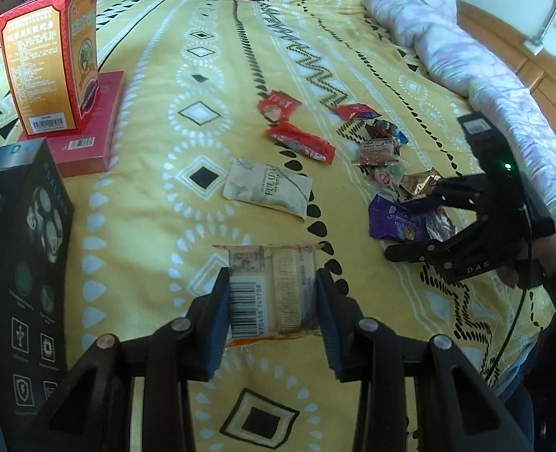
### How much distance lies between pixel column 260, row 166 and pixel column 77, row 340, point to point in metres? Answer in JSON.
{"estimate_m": 0.217}

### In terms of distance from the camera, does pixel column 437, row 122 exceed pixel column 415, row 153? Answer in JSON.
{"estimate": true}

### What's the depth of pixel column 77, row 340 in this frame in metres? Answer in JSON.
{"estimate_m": 0.114}

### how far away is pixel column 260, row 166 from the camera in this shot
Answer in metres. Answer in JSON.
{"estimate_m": 0.243}

